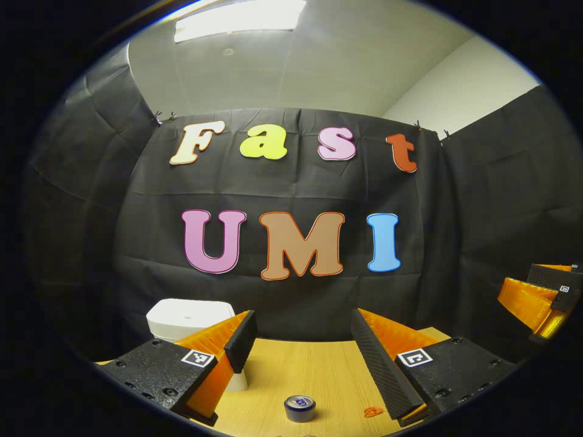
Query: When you look at this photo, can you tell me which of the two, the surface at (x=305, y=238) or the surface at (x=196, y=94), is positioned farther away from the camera that took it? Reply in plain English.
Result: Given the surface at (x=305, y=238) and the surface at (x=196, y=94), the farther one from the lens is the surface at (x=196, y=94).
Query: Along the viewing direction, how far away is the surface at (x=350, y=182)? In centimeters, please. Reply in plain English.
Result: The estimated depth of the surface at (x=350, y=182) from the camera is 76.8 cm.
Query: distance camera the surface at (x=211, y=224)
In centimeters, please. Reply in plain English.
Result: The surface at (x=211, y=224) sits 76.6 cm from the camera.
